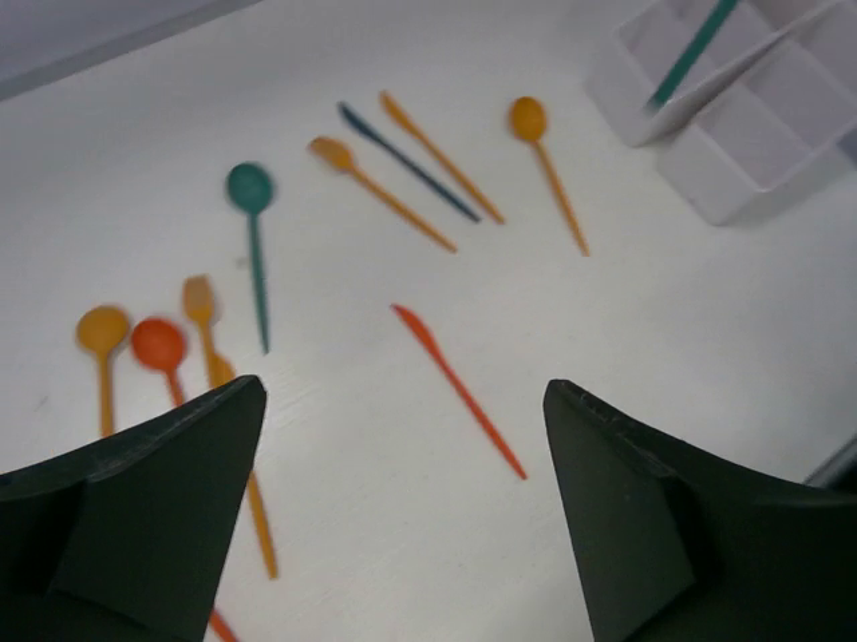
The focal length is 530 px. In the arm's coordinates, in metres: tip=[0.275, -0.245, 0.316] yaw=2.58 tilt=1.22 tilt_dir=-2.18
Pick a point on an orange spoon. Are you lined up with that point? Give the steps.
Orange spoon: pixel (556, 181)
Going straight down, the gripper lands at: (368, 469)
Gap right in the picture ≈ 0.174 m
Gap up in the picture ≈ 0.279 m
Picture right, in the arm's axes = (cos(yaw), sin(yaw)) = (cos(2.58), sin(2.58)) = (-0.846, 0.533)
Picture up, in the arm's axes = (-sin(yaw), cos(yaw)) = (-0.533, -0.846)
Move = gap right × picture right + gap up × picture up = 0.174 × (-0.846, 0.533) + 0.279 × (-0.533, -0.846) = (-0.296, -0.143) m
Goal = tip + move = (0.275, -0.245) + (-0.296, -0.143) = (-0.021, -0.388) m
Distance to move = √((-0.296)² + (-0.143)²) = 0.329 m
Lined up (within 0.02 m)? 0.329 ≥ 0.02, so no
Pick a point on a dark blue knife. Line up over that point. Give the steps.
Dark blue knife: pixel (409, 163)
Going straight down, the gripper lands at: (368, 469)
Gap right in the picture ≈ 0.028 m
Gap up in the picture ≈ 0.288 m
Picture right, in the arm's axes = (cos(yaw), sin(yaw)) = (cos(2.58), sin(2.58)) = (-0.846, 0.533)
Picture up, in the arm's axes = (-sin(yaw), cos(yaw)) = (-0.533, -0.846)
Move = gap right × picture right + gap up × picture up = 0.028 × (-0.846, 0.533) + 0.288 × (-0.533, -0.846) = (-0.177, -0.229) m
Goal = tip + move = (0.275, -0.245) + (-0.177, -0.229) = (0.098, -0.474) m
Distance to move = √((-0.177)² + (-0.229)²) = 0.289 m
Lined up to begin with (within 0.02 m)? 0.289 ≥ 0.02, so no
